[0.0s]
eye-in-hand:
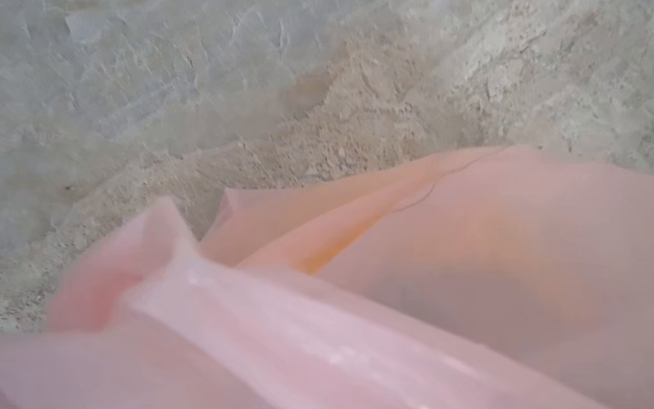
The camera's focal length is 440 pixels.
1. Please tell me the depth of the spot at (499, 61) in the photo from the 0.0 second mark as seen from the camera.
19.1 centimeters
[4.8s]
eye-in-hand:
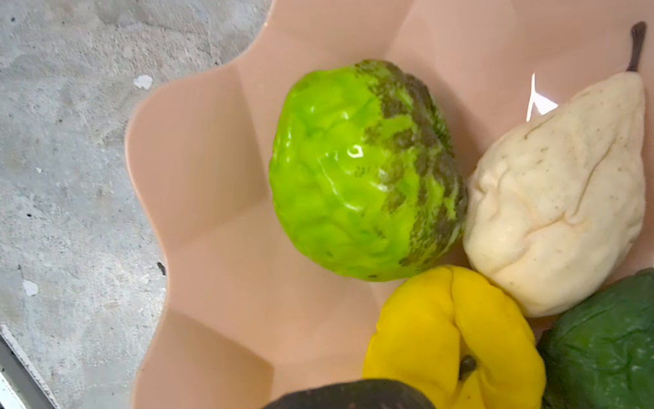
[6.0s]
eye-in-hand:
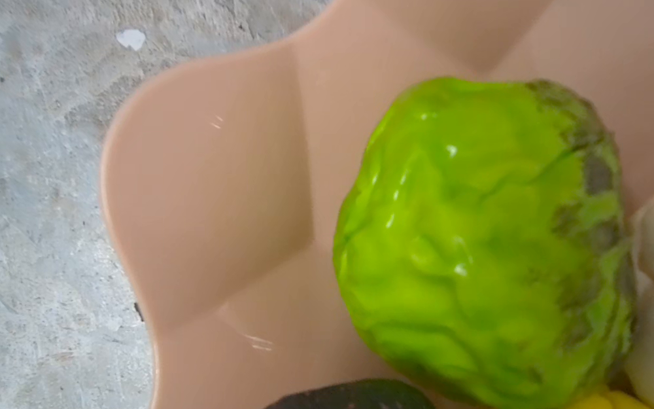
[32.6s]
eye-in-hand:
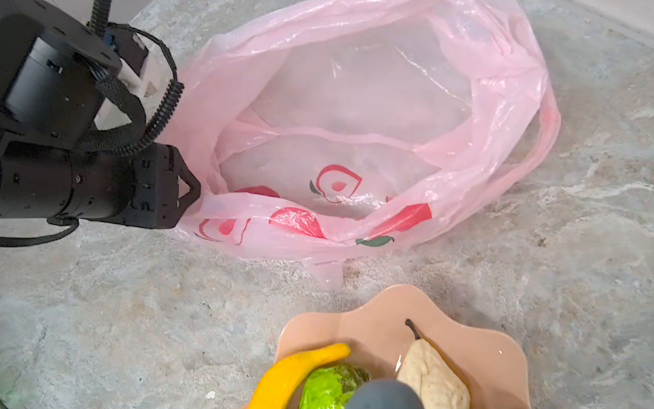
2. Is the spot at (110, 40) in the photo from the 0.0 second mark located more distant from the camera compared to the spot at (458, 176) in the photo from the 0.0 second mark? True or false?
true
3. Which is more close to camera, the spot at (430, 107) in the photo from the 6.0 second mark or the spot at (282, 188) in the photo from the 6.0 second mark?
the spot at (430, 107) in the photo from the 6.0 second mark
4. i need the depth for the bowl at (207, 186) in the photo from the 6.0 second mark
10.4 centimeters
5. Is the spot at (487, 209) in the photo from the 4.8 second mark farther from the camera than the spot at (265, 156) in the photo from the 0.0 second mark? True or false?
false
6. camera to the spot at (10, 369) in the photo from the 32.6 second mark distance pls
46.4 centimeters
